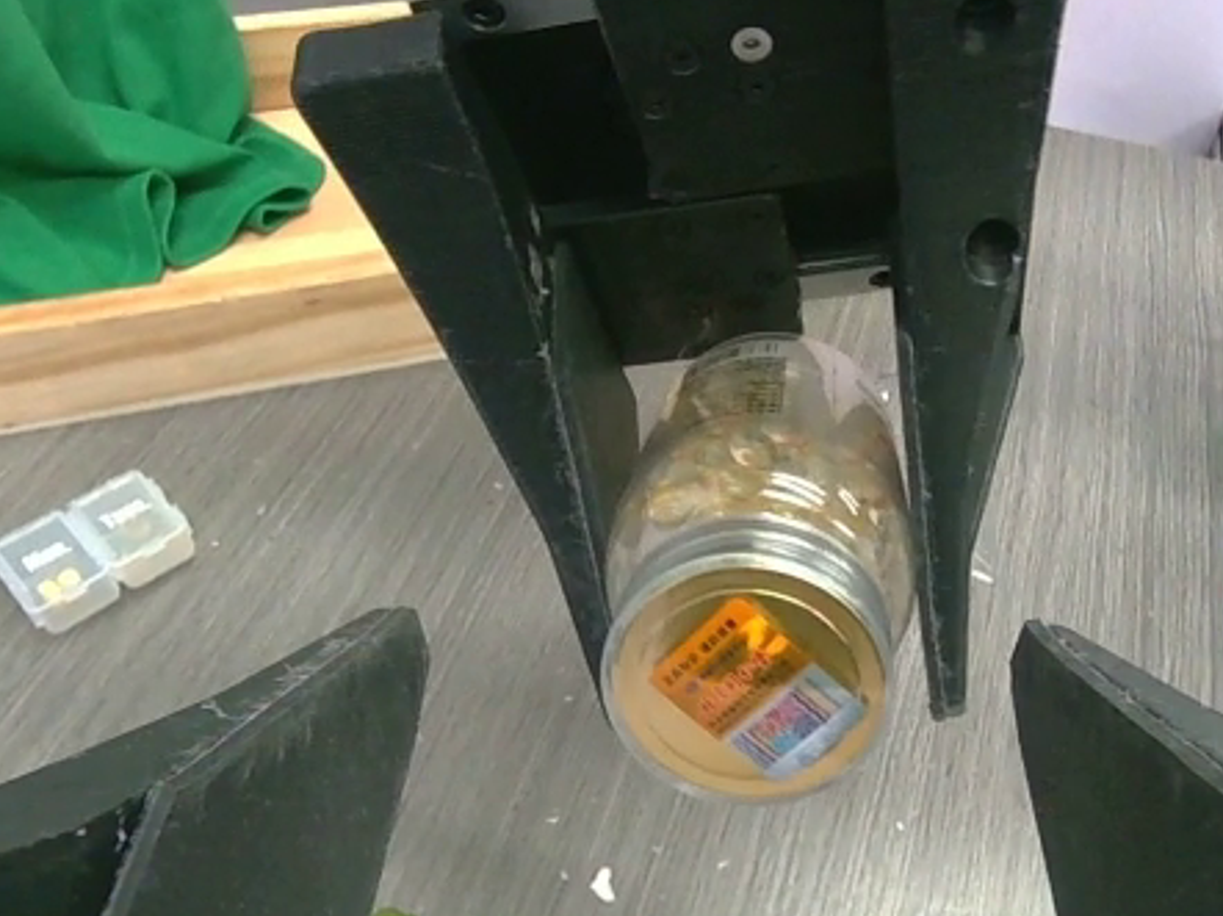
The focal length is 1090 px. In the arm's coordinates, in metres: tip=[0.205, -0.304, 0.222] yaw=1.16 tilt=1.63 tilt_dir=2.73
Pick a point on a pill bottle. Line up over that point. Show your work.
Pill bottle: at (765, 538)
Where the gripper would land: (714, 636)
Error right in the image ~ 0.006 m
Error up in the image ~ 0.008 m
Image right, in the arm's axes = (cos(yaw), sin(yaw)) = (cos(1.16), sin(1.16)) = (0.399, 0.917)
Image up, in the arm's axes = (-sin(yaw), cos(yaw)) = (-0.917, 0.399)
Move = error right * image right + error up * image up = 0.006 * (0.399, 0.917) + 0.008 * (-0.917, 0.399) = (-0.005, 0.009) m
New position = tip + move = (0.205, -0.304) + (-0.005, 0.009) = (0.200, -0.295) m
Length of the move = sqrt((-0.005)**2 + 0.009**2) = 0.010 m
Already lined up (within 0.02 m)? 0.010 < 0.02, so yes
